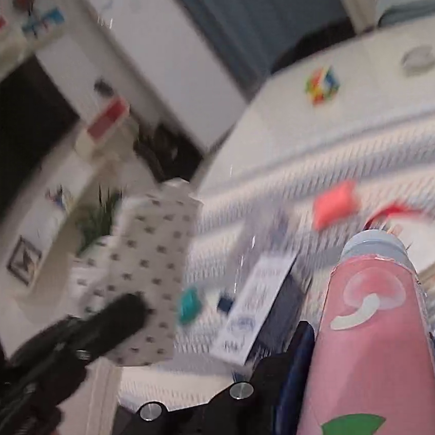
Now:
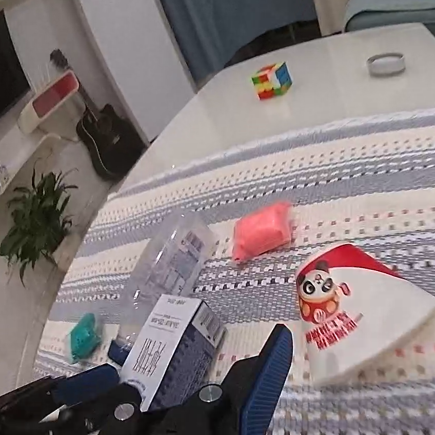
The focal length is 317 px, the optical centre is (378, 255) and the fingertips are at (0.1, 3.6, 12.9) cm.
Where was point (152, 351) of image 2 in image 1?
[259, 293]
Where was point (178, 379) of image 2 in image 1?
[279, 315]
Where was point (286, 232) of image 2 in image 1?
[354, 202]
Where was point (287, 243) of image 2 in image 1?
[355, 210]
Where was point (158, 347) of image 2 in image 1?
[264, 289]
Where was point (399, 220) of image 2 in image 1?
out of view
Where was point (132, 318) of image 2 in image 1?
[237, 277]
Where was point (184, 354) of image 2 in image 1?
[284, 295]
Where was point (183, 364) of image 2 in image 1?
[283, 303]
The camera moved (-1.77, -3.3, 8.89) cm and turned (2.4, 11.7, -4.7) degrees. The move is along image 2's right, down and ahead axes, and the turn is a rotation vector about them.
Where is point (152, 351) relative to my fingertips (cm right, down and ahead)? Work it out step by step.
In image 1: (259, 293)
Lens distortion: too large to triangulate
Depth by eye ≈ 17.7 cm
Right of the camera ≈ -16.2 cm
Down from the camera ≈ 6.9 cm
Offset = (right, down, depth) - fingertips = (-16.2, 6.9, 17.7) - (0.1, 3.6, 12.9) = (-16.3, 3.3, 4.8) cm
Would closing now pinch that exact spot? no
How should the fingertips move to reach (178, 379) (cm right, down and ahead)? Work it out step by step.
In image 1: (279, 315)
Lens distortion: too large to triangulate
Depth by eye ≈ 17.7 cm
Right of the camera ≈ -14.1 cm
Down from the camera ≈ 8.8 cm
Offset = (right, down, depth) - fingertips = (-14.1, 8.8, 17.7) - (0.1, 3.6, 12.9) = (-14.2, 5.2, 4.8) cm
Would closing now pinch that exact spot? no
